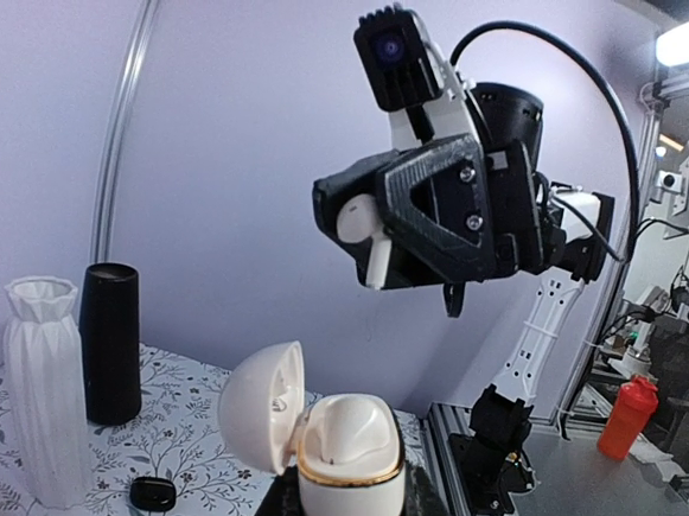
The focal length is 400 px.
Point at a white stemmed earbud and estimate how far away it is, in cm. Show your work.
Pixel: (358, 222)
Edge pixels: (349, 201), (382, 285)
Size in pixels = sqrt((382 - 349)^2 + (285 - 201)^2) = 90 px
Physical size: about 3.0 cm
Depth = focal length * physical size / size in pixels = 400 * 3.0 / 90 = 13.3 cm
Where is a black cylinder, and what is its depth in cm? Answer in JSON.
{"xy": [108, 325], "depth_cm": 43.6}
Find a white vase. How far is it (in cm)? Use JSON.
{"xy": [42, 338], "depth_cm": 27.1}
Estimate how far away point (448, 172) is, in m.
0.169
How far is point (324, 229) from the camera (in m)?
0.135
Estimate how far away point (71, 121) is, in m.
0.549
